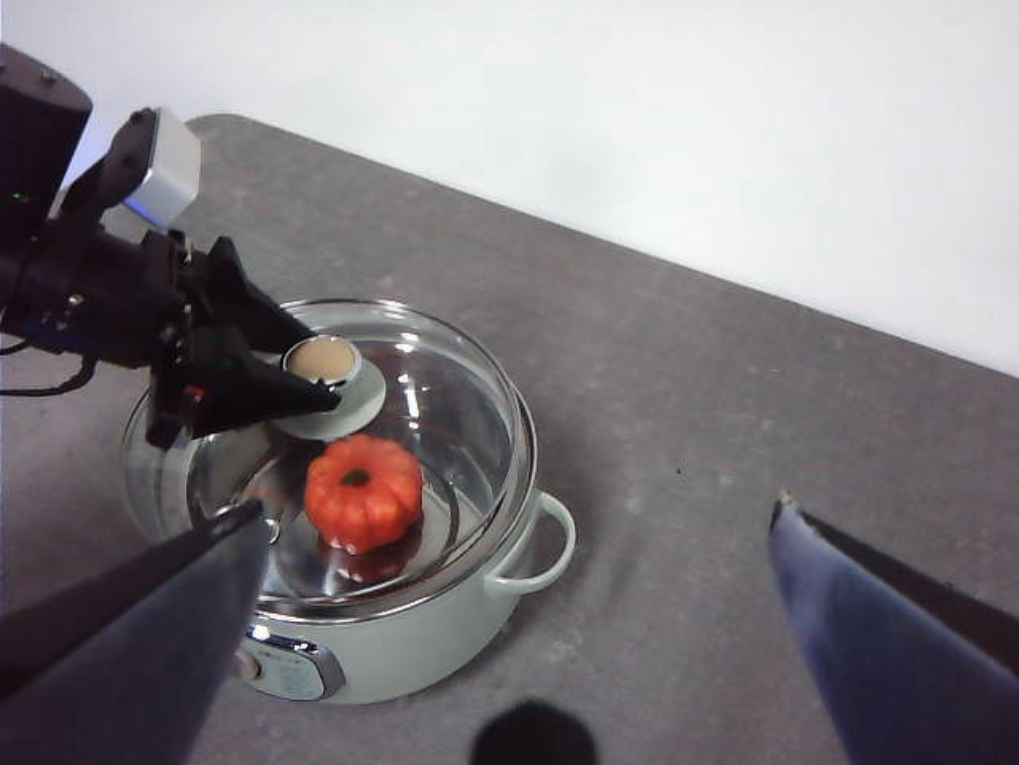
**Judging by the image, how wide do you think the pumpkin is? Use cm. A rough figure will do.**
8 cm

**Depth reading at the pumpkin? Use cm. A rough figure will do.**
47 cm

